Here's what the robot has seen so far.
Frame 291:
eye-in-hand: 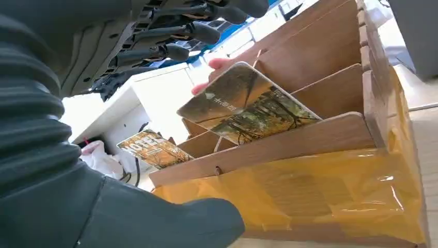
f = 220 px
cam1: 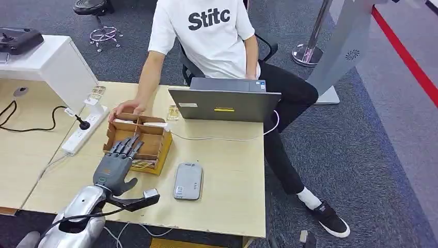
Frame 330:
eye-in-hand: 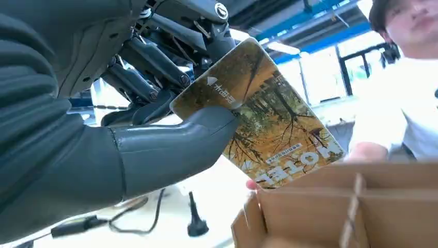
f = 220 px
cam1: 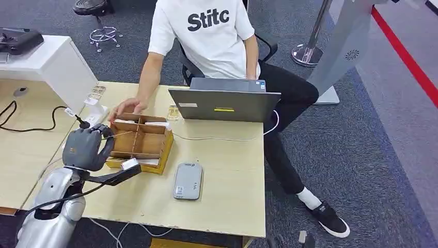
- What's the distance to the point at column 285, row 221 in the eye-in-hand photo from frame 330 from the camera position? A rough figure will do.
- 218 millimeters.
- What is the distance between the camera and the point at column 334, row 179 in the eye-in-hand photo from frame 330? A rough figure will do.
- 202 millimeters.
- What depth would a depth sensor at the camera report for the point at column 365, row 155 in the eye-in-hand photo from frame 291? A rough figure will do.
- 101 millimeters.
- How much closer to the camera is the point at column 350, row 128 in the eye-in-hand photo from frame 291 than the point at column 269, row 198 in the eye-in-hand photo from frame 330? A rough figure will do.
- 125 millimeters.
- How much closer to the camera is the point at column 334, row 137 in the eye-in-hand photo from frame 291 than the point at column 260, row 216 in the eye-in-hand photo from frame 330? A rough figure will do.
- 128 millimeters.
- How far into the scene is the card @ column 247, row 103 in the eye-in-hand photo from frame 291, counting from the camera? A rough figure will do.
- 106 millimeters.
